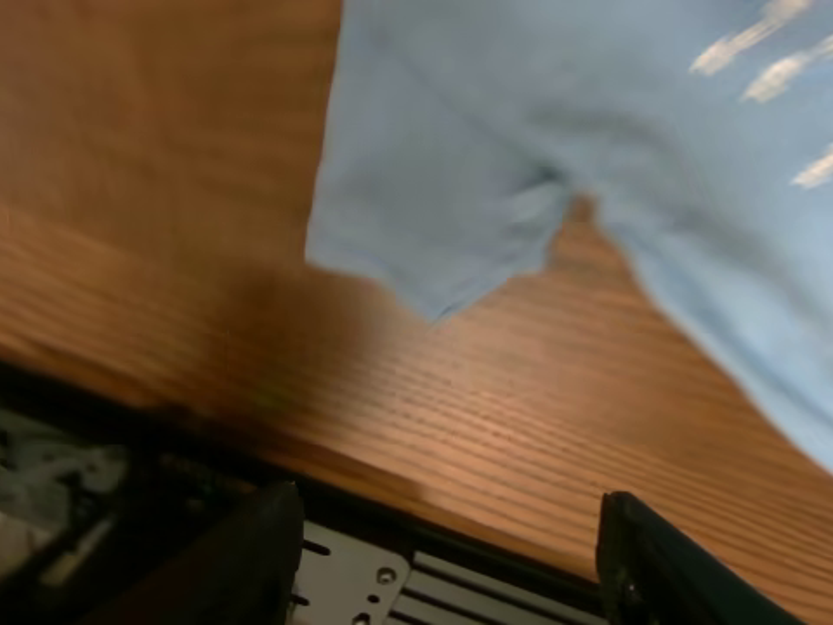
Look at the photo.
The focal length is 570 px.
### move needed by the fingertips to reach the blue fabric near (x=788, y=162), gripper frame
(in centimeters) A rough figure will do.
Right: 11cm, up: 3cm, forward: 12cm

